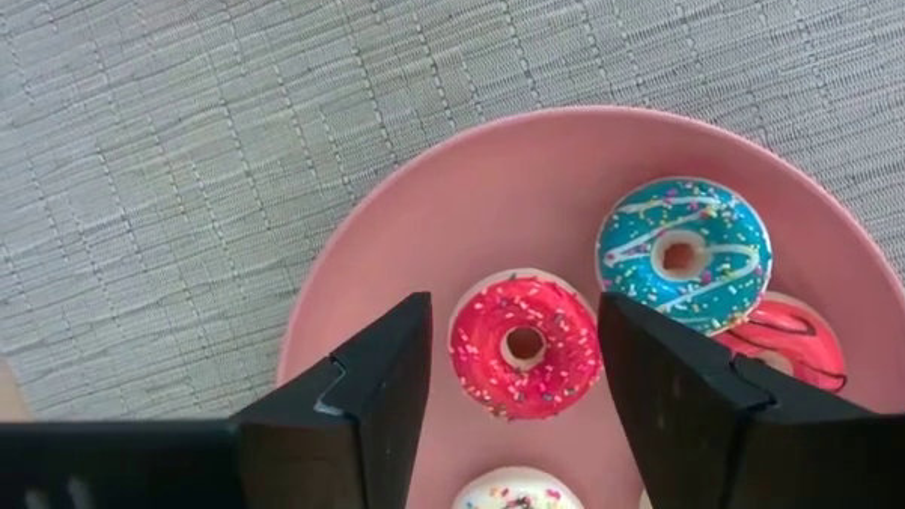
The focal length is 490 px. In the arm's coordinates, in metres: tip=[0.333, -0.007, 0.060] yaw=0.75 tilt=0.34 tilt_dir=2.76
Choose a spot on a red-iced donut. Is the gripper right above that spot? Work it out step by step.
Red-iced donut: pixel (523, 338)
Where the gripper would land: (534, 291)
Gap right in the image ≈ -0.003 m
Gap up in the image ≈ -0.016 m
Image right, in the arm's axes = (cos(yaw), sin(yaw)) = (cos(0.75), sin(0.75)) = (0.732, 0.682)
Image up, in the arm's axes = (-sin(yaw), cos(yaw)) = (-0.682, 0.732)
Move = gap right · image right + gap up · image up = -0.003 · (0.732, 0.682) + (-0.016) · (-0.682, 0.732) = (0.009, -0.014) m
Target = tip + move = (0.333, -0.007) + (0.009, -0.014) = (0.342, -0.021) m
Length of the move = √(0.009² + (-0.014)²) = 0.017 m
Lined up (within 0.02 m)? 0.017 < 0.02, so yes
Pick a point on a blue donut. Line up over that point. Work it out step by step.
Blue donut: pixel (681, 213)
Where the gripper would land: (534, 291)
Gap right in the image ≈ 0.043 m
Gap up in the image ≈ 0.024 m
Image right, in the arm's axes = (cos(yaw), sin(yaw)) = (cos(0.75), sin(0.75)) = (0.732, 0.682)
Image up, in the arm's axes = (-sin(yaw), cos(yaw)) = (-0.682, 0.732)
Move = gap right · image right + gap up · image up = 0.043 · (0.732, 0.682) + 0.024 · (-0.682, 0.732) = (0.015, 0.047) m
Target = tip + move = (0.333, -0.007) + (0.015, 0.047) = (0.348, 0.040) m
Length of the move = √(0.015² + 0.047²) = 0.049 m
Lined up to begin with (within 0.02 m)? 0.049 ≥ 0.02, so no
